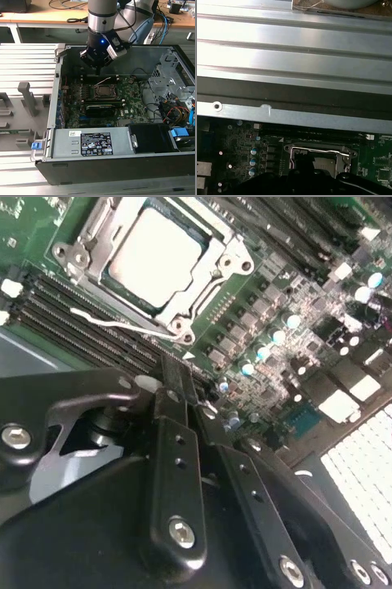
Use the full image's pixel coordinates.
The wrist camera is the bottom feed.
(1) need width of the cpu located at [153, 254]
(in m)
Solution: 0.044 m
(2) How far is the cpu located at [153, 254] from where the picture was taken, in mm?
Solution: 183 mm
